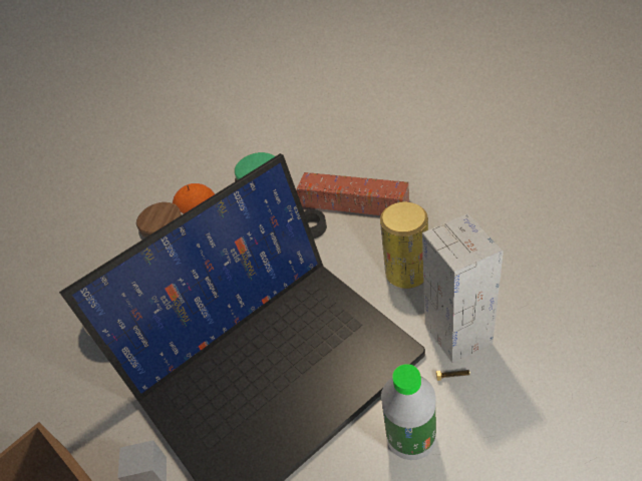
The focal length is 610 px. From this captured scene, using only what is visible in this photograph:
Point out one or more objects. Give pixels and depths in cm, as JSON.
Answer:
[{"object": "box", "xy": [460, 286], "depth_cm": 69.7}, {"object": "can", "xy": [403, 244], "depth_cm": 83.0}, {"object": "laptop", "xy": [241, 333], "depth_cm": 87.7}, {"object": "bottle", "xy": [409, 413], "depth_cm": 65.4}]

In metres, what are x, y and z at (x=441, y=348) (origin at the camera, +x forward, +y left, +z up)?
(0.826, -0.165, -0.147)

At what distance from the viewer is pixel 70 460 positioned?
717 millimetres

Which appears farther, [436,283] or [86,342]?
[86,342]

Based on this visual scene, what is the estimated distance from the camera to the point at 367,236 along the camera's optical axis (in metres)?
0.99

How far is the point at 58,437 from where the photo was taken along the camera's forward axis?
0.82 metres

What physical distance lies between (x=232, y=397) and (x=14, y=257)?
53.5 cm

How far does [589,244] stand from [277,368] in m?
0.50

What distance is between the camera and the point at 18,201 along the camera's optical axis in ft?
3.89

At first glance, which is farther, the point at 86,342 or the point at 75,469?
the point at 86,342

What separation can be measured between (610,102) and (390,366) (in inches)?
27.67

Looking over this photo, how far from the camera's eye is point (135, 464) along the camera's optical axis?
720mm

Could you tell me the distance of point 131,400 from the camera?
0.84 metres

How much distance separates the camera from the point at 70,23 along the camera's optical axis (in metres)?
1.72

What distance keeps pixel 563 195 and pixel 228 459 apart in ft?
2.17

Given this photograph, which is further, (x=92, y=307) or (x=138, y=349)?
(x=138, y=349)

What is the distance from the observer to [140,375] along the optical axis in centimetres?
81.0

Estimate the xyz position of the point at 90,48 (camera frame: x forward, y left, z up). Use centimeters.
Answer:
(159.4, 60.5, 50.5)
